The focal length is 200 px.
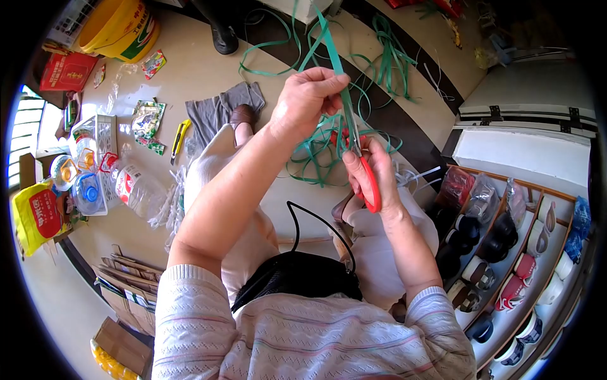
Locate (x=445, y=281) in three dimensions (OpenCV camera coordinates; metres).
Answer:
(0.672, 0.474, 0.679)

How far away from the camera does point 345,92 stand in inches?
9.19

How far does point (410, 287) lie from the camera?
0.957 feet

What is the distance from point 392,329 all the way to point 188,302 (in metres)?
0.24

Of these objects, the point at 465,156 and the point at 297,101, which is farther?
the point at 465,156

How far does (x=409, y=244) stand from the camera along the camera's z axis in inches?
10.82

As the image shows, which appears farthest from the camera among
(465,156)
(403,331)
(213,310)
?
(465,156)

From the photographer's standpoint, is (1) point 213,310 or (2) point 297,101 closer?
(1) point 213,310

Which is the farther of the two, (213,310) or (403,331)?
(403,331)

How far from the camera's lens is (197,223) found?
0.668 ft

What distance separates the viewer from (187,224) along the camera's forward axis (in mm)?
205

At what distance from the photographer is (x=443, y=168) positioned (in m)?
0.83

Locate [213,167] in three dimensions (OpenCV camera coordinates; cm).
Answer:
(-14.3, -2.5, 27.3)

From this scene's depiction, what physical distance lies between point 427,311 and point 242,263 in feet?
1.03

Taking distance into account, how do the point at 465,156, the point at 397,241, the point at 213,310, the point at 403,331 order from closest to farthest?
the point at 213,310 < the point at 403,331 < the point at 397,241 < the point at 465,156

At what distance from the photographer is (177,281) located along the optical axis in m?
0.16

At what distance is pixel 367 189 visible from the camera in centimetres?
25.5

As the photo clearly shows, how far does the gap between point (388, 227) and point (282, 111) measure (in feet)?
0.77

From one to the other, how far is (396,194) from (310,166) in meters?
0.48

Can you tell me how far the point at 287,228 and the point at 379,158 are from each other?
0.60 meters

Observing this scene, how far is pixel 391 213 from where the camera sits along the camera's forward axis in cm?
26.5

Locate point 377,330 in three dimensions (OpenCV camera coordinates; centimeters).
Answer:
(9.1, 18.9, 18.5)

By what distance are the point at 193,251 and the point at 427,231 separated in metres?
0.43
